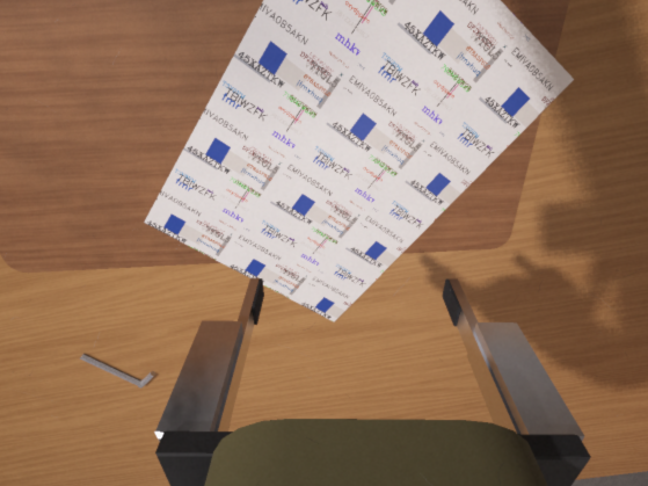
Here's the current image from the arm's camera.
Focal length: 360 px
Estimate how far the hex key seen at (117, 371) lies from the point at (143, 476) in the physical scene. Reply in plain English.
It comes to 24.1 centimetres.
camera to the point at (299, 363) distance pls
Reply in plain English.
The camera is 42.7 centimetres from the point at (299, 363).
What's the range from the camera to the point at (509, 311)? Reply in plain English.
Roughly 38.9 centimetres from the viewpoint.
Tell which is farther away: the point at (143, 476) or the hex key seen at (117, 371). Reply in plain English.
The point at (143, 476) is the farther one.
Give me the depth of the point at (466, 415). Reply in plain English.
About 48.7 centimetres from the camera.
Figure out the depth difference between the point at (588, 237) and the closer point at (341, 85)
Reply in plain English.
About 7.5 centimetres.
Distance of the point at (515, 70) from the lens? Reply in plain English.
Estimated at 26.2 centimetres.
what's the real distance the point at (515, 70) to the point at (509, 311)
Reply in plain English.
It's about 24.3 centimetres.
